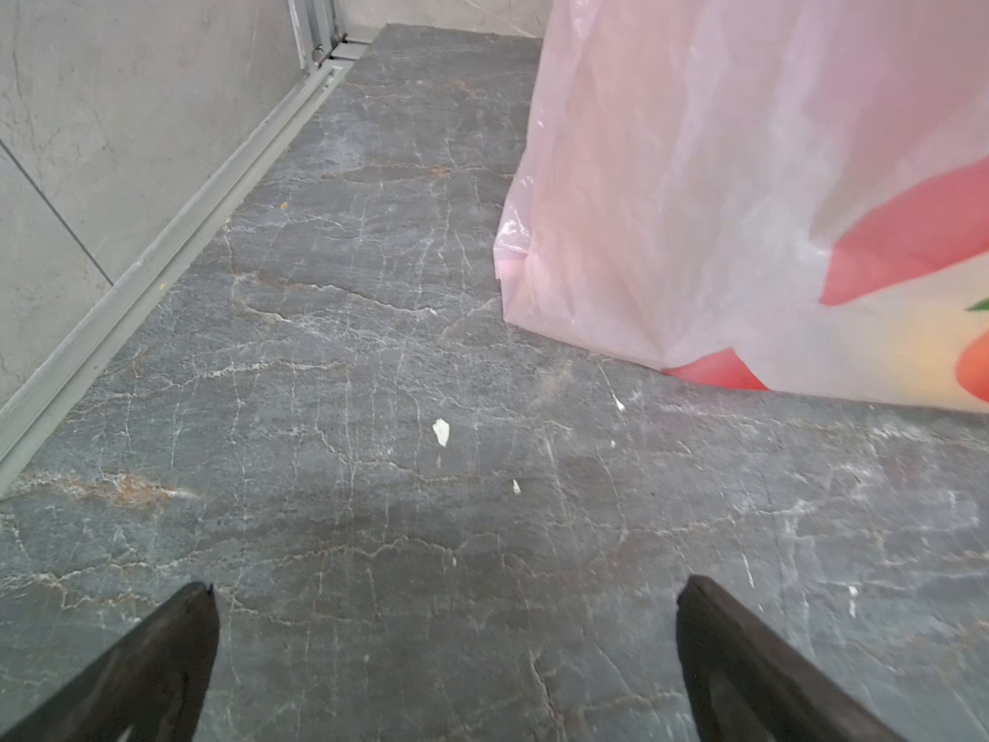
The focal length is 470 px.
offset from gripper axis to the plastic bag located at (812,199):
0.074 metres right, 0.071 metres up.
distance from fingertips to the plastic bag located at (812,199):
0.108 metres.
